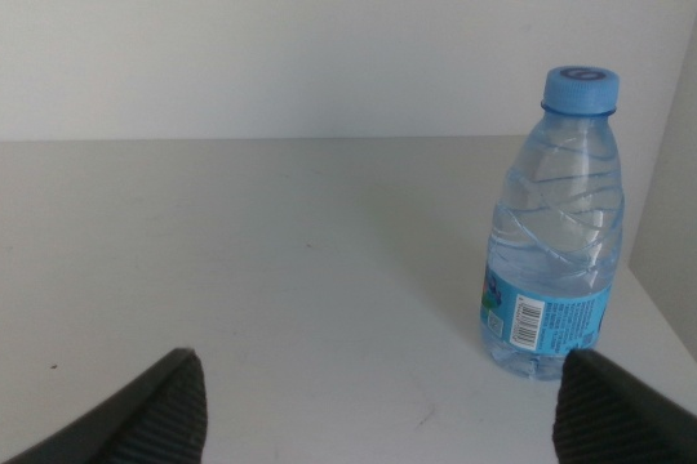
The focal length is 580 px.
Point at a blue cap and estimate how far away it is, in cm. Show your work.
Location: (581, 85)
Edges: (545, 85), (616, 95)
Span in pixels = √((616 − 545)² + (95 − 85)²) = 72 px
Physical span ≈ 2.9 cm
Distance from the camera = focal length × physical span ÷ span in pixels = 580 × 2.9 ÷ 72 = 23.4 cm
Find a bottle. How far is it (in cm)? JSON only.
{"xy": [558, 210], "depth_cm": 27.0}
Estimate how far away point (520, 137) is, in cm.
64.0
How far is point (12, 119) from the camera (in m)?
0.606
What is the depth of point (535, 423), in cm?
29.9
